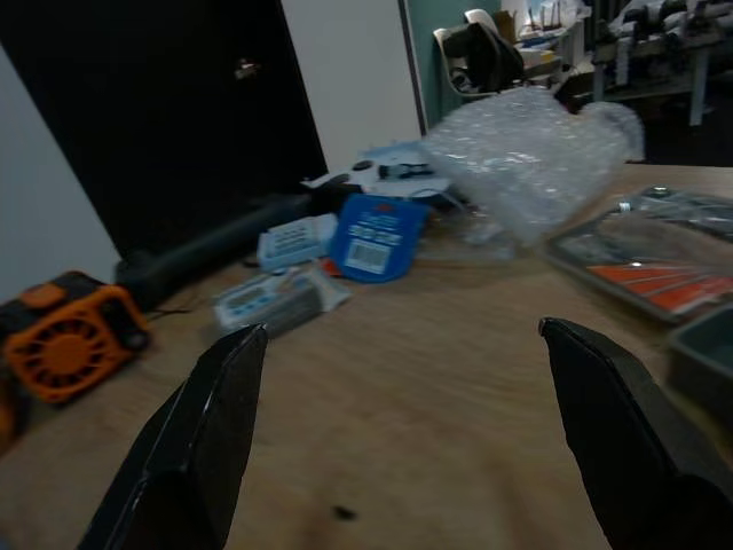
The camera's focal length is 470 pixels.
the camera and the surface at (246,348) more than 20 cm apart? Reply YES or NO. NO.
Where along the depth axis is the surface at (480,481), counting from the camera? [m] 0.202 m.
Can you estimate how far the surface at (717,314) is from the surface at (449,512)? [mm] 160 mm.
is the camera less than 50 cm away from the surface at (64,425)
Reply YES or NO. YES.
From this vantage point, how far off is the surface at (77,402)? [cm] 34.3 cm.
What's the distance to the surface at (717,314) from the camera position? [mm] 222 mm.
